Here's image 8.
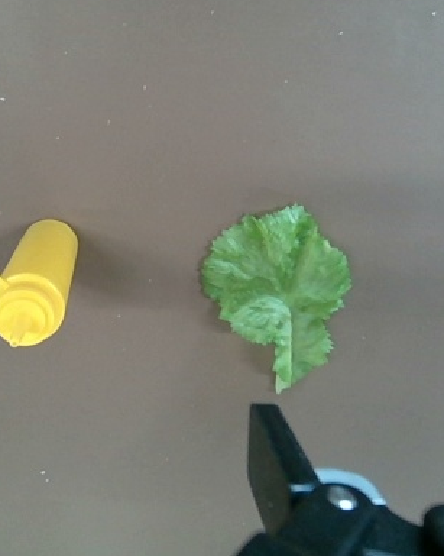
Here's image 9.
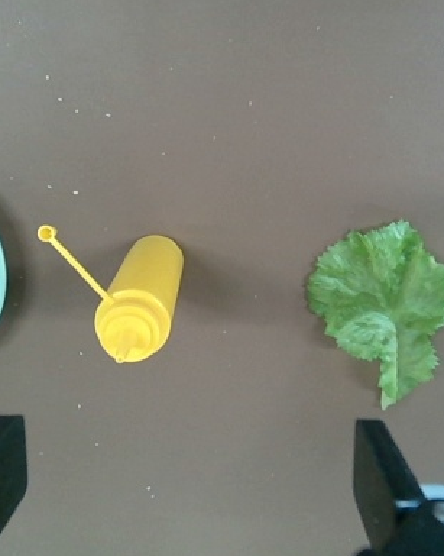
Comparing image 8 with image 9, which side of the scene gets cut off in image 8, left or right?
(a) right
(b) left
(b) left
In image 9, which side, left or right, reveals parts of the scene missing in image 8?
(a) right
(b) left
(b) left
